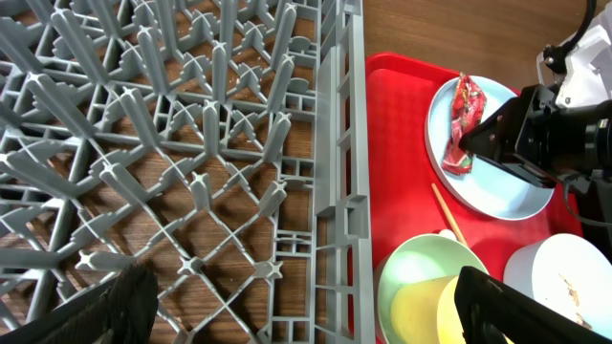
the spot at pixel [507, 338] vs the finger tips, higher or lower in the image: lower
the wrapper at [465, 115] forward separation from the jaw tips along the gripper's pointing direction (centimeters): 28
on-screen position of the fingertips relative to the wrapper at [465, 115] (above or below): below
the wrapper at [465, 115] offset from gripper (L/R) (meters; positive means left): -0.18
